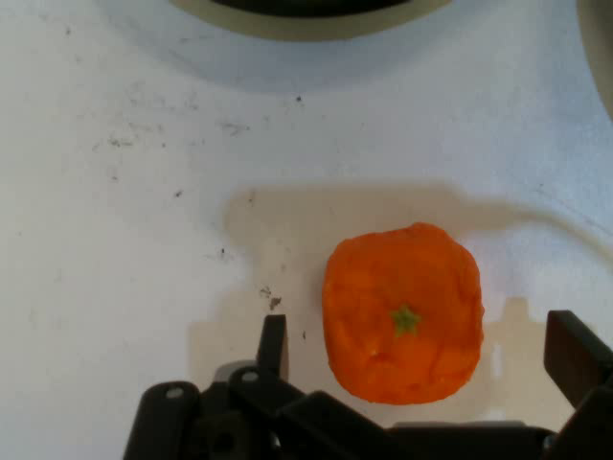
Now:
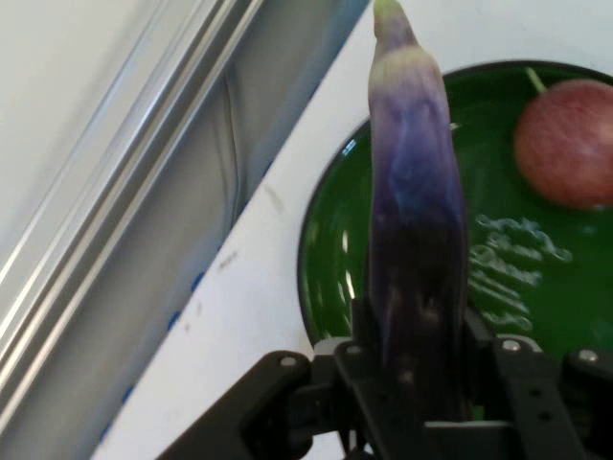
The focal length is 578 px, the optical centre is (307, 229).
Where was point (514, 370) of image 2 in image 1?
on the gripper
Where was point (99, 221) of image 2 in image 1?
out of view
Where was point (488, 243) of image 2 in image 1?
out of view
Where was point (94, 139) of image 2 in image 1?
out of view
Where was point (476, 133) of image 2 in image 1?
out of view
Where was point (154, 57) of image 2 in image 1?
out of view
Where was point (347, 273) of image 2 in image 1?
out of view
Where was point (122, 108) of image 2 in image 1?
out of view
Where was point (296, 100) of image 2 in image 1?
out of view
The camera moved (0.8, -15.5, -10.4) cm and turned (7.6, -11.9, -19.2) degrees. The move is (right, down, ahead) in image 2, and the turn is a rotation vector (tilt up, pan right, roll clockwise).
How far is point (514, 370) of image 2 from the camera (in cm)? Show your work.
Same point in image 1: it moves with the camera, so can't triangulate
Estimated depth ≈ 12.0 cm
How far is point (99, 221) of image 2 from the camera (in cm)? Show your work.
Same point in image 1: out of view, so can't triangulate
Estimated depth ≈ 48.4 cm
